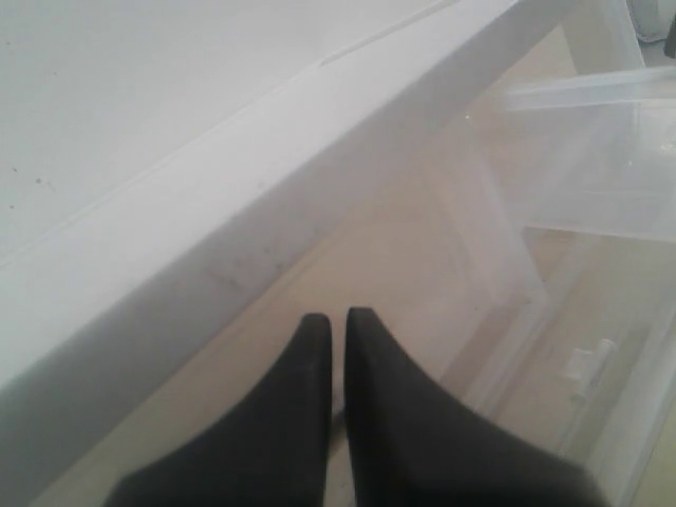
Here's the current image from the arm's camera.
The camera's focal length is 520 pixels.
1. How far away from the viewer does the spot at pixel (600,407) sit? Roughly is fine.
About 28 centimeters.
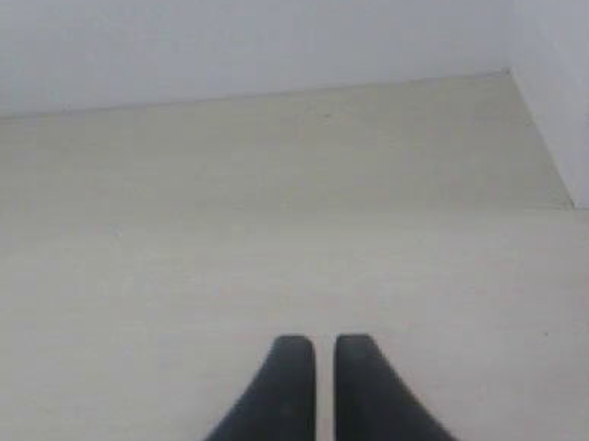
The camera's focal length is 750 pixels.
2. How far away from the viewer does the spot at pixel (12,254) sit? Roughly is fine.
About 51 centimeters.
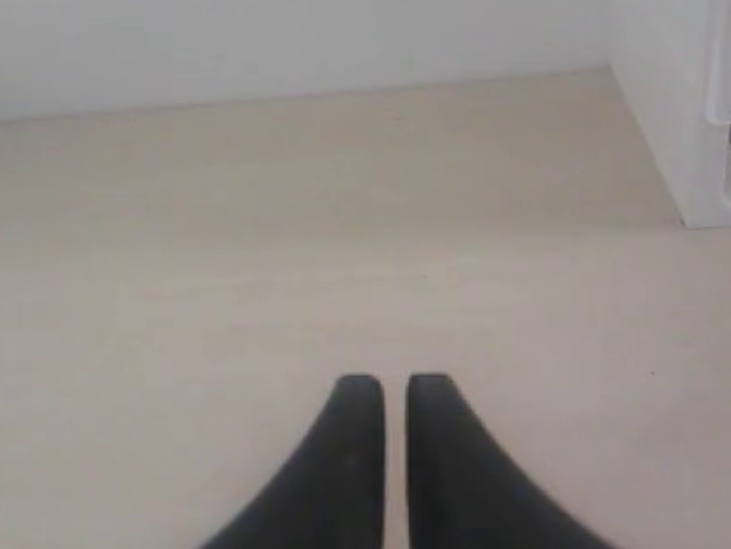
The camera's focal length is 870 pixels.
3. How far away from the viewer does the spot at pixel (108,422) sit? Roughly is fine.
About 41 centimeters.
